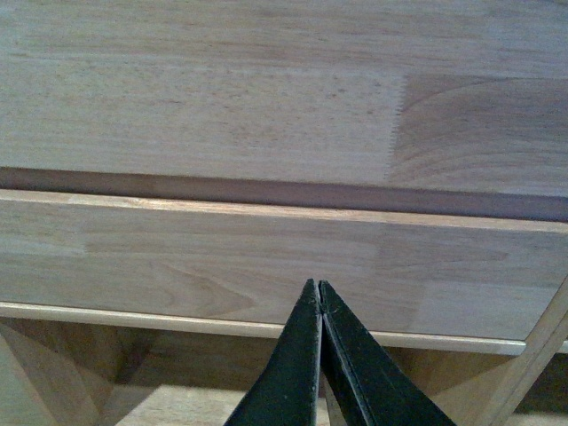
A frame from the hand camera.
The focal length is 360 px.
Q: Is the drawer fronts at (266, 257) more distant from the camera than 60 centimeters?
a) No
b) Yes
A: a) No
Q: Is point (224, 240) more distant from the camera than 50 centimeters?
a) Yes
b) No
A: b) No
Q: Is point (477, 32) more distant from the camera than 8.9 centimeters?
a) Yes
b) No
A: a) Yes
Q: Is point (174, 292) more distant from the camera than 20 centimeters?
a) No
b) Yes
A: b) Yes
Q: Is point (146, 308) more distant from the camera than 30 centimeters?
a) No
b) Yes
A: b) Yes
